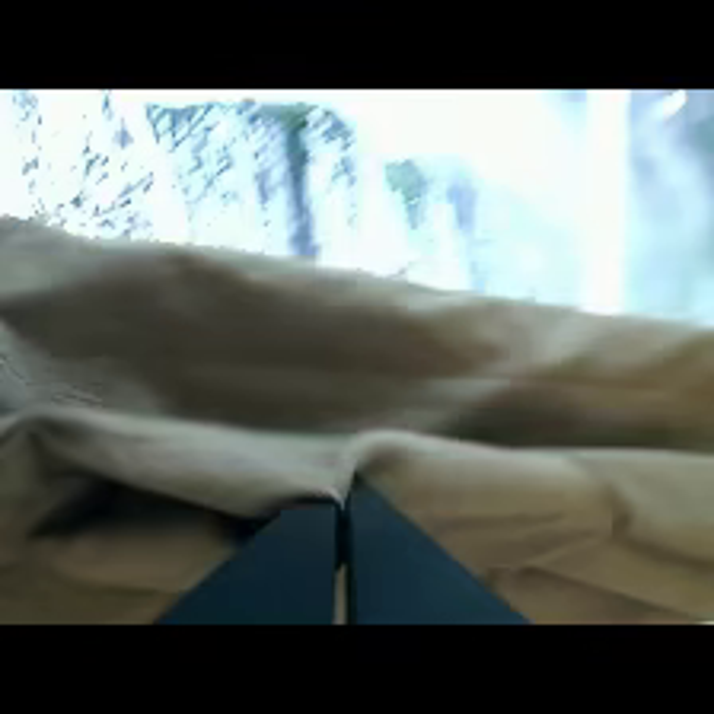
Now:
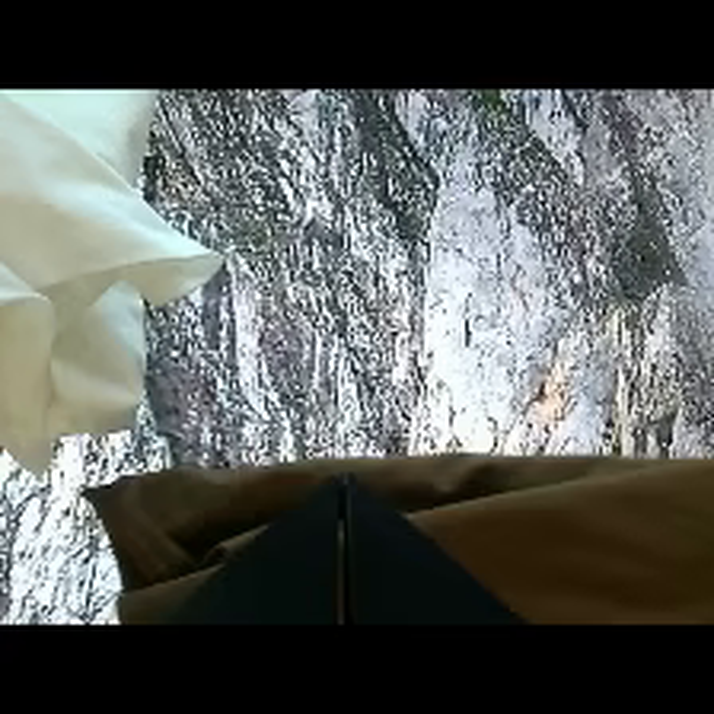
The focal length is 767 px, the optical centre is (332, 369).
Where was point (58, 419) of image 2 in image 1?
out of view
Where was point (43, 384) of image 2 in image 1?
out of view
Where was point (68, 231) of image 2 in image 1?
out of view
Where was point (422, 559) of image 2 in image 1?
on the gripper
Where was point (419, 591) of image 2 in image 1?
on the gripper
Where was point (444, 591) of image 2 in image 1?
on the gripper
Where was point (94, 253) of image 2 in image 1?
out of view
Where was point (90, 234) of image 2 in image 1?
out of view
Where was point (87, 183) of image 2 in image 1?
out of view
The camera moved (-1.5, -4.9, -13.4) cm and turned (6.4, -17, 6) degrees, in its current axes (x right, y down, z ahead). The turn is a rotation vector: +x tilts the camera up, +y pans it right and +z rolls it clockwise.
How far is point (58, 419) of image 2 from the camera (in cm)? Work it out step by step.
In image 1: out of view, so can't triangulate
Estimated depth ≈ 34.0 cm
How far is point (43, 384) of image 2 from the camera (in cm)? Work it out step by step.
In image 1: out of view, so can't triangulate
Estimated depth ≈ 32.7 cm
